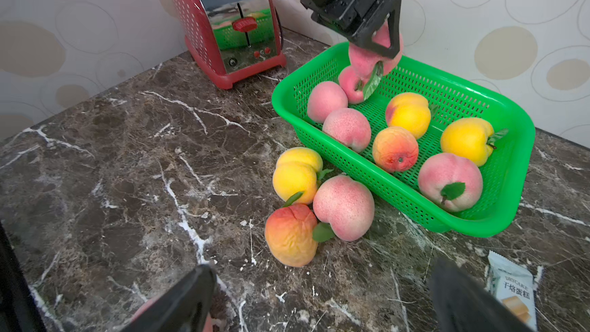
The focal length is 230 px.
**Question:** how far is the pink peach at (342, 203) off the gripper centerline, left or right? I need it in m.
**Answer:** Roughly 0.021 m to the right for the pink peach at (342, 203).

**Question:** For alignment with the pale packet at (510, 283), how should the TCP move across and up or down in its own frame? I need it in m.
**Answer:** To line the gripper up with the pale packet at (510, 283) in its own frame, it should move 0.233 m to the right and 0.188 m down.

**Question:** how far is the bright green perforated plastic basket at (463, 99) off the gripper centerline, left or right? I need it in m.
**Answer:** Roughly 0.246 m to the right for the bright green perforated plastic basket at (463, 99).

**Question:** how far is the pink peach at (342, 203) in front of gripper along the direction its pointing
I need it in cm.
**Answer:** 16.4 cm forward.

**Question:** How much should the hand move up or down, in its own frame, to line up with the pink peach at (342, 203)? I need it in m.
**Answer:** The up/down offset of the pink peach at (342, 203) from the tool axis, in the gripper's own frame, is 0.104 m down.

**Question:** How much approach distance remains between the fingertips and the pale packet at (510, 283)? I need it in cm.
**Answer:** 12.3 cm or so.

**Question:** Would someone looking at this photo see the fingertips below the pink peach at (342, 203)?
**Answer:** Yes.

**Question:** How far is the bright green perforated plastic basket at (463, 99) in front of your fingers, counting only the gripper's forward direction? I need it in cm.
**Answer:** Roughly 34.2 cm.

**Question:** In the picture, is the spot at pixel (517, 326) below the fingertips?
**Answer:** Yes.

